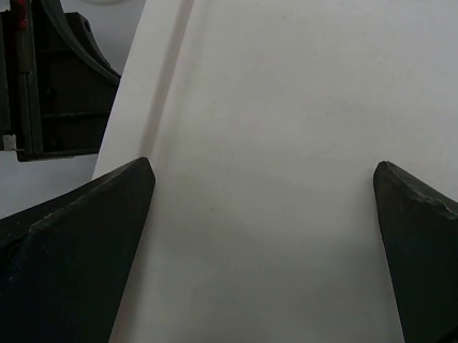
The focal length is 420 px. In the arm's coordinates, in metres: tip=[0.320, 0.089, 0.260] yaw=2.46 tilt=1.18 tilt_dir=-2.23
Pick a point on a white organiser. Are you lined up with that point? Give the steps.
White organiser: at (341, 21)
Where the gripper would land if lowered straight down: (261, 171)
Error right in the picture ≈ 0.030 m
Error up in the picture ≈ 0.059 m
Picture right, in the arm's axes = (cos(yaw), sin(yaw)) = (cos(2.46), sin(2.46)) = (-0.777, 0.630)
Picture up, in the arm's axes = (-sin(yaw), cos(yaw)) = (-0.630, -0.777)
Move = error right × picture right + error up × picture up = 0.030 × (-0.777, 0.630) + 0.059 × (-0.630, -0.777) = (-0.060, -0.027) m
New position = tip + move = (0.320, 0.089) + (-0.060, -0.027) = (0.260, 0.062) m
Length of the move = √((-0.060)² + (-0.027)²) = 0.066 m
Lined up (within 0.02 m)? 0.066 ≥ 0.02, so no
